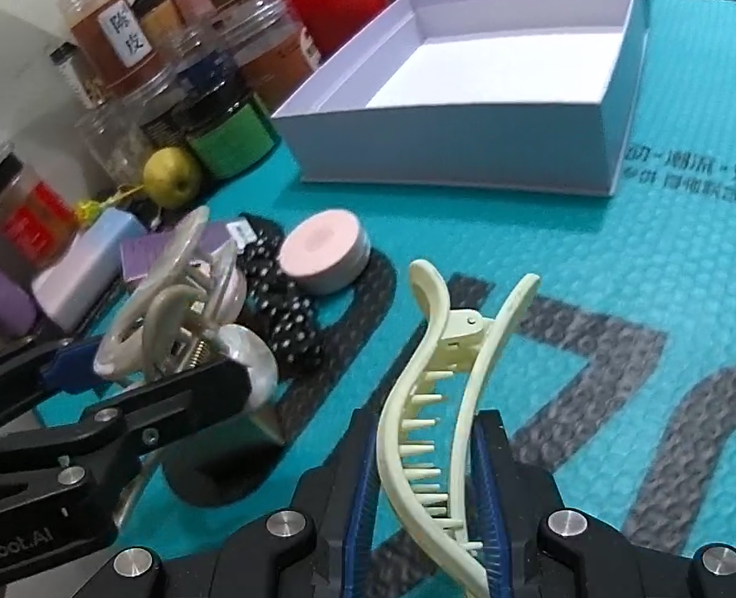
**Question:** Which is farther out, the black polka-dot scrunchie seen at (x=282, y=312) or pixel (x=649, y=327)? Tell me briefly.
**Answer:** The black polka-dot scrunchie seen at (x=282, y=312) is farther.

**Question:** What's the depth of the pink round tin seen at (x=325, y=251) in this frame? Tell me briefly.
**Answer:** Depth: 27.4 cm.

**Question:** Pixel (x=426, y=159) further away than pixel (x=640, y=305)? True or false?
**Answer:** True

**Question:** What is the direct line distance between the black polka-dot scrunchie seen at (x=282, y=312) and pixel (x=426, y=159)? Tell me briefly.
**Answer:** Somewhere around 12.3 cm.

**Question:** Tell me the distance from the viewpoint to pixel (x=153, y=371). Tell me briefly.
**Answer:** Roughly 14.7 cm from the viewpoint.

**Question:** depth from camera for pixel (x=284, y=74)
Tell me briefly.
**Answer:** Roughly 41.8 cm.

